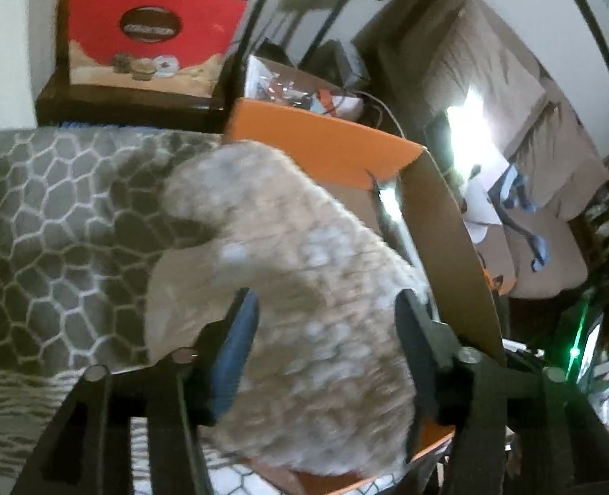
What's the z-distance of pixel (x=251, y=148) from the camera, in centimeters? 18.1 centimeters
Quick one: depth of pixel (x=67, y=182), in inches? 9.1 inches
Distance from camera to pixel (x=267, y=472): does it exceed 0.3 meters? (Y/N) N
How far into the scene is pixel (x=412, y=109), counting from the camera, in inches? 26.4 inches
